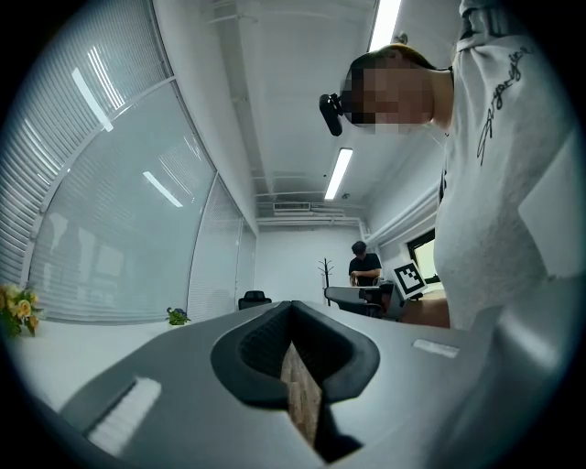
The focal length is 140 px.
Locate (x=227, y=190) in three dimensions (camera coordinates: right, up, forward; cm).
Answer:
(-88.3, 58.2, 173.8)

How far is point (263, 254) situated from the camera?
10.845ft

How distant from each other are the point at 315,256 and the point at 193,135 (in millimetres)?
3195

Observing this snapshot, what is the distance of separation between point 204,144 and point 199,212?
694 millimetres

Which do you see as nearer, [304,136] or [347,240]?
[304,136]

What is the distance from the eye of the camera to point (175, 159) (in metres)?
0.780

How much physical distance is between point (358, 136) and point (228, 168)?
2.119 m

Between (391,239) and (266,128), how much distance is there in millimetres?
3199

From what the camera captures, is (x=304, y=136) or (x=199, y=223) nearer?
(x=199, y=223)

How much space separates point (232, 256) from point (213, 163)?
4.099 ft

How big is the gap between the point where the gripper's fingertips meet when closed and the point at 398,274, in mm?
204

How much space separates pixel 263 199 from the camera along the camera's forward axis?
11.146 feet

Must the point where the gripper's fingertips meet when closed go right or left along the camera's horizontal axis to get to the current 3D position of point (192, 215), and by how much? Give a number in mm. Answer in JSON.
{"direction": "left", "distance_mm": 887}

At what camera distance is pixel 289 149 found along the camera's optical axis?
2256 mm

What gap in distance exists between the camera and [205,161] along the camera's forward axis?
1.190m

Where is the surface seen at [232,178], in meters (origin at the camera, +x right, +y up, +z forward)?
(-0.878, 0.796, 1.844)

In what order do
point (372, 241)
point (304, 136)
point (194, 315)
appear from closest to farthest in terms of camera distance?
1. point (194, 315)
2. point (304, 136)
3. point (372, 241)

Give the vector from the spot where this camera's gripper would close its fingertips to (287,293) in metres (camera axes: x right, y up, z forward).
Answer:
(-0.105, -1.314, 2.826)

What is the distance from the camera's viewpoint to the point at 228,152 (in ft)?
5.389

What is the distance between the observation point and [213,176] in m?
1.379

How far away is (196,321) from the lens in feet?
3.148

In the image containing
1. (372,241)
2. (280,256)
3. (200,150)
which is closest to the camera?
(200,150)

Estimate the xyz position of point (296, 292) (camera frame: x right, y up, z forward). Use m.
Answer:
(0.087, -1.354, 2.956)

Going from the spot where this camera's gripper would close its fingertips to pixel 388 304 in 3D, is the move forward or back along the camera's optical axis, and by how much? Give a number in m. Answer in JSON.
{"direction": "forward", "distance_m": 0.080}

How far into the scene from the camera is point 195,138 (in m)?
0.963

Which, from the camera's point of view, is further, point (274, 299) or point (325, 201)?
point (325, 201)

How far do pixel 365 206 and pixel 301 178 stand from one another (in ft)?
6.279
